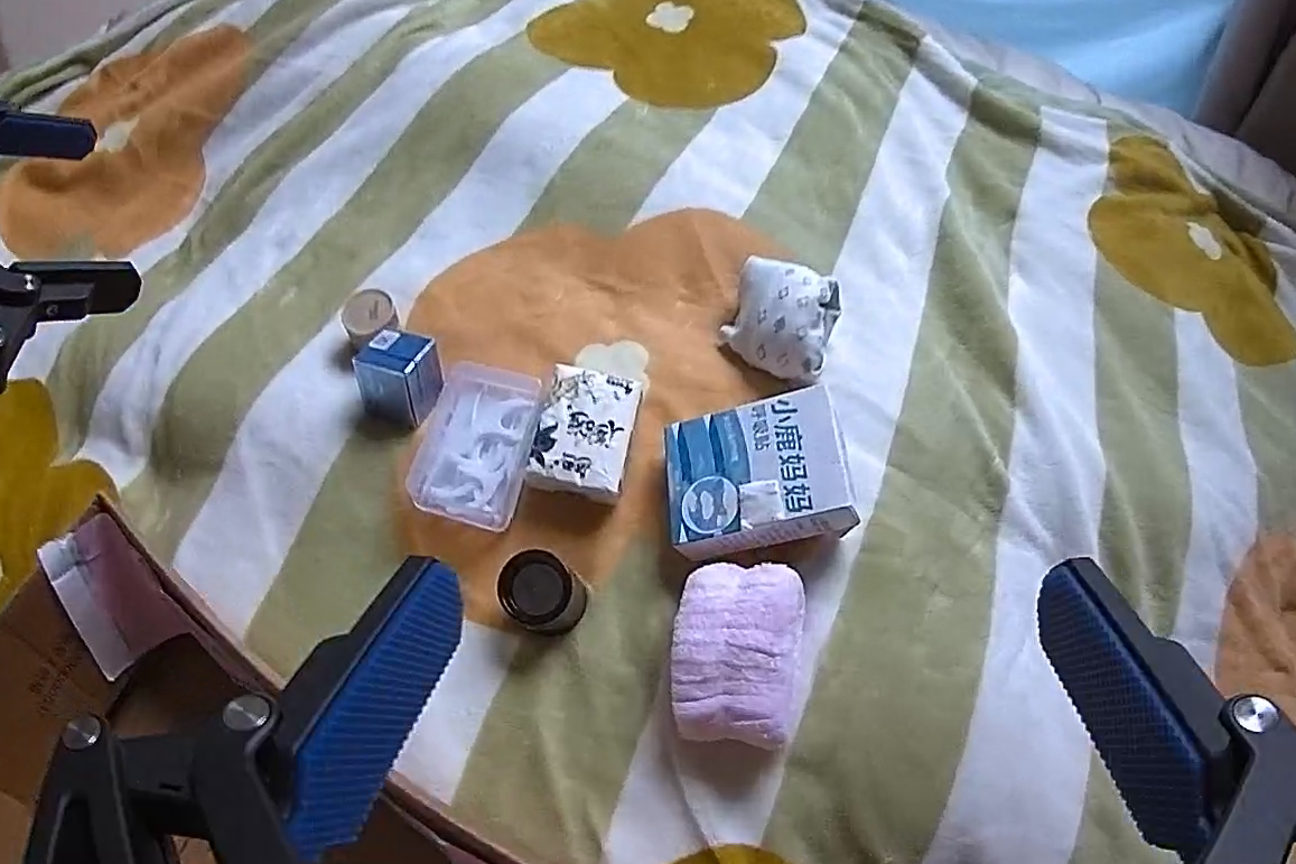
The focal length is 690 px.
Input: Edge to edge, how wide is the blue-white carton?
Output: 8.3 cm
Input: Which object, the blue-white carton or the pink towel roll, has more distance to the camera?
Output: the blue-white carton
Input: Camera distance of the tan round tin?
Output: 33.1 cm
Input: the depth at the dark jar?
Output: 28.0 cm
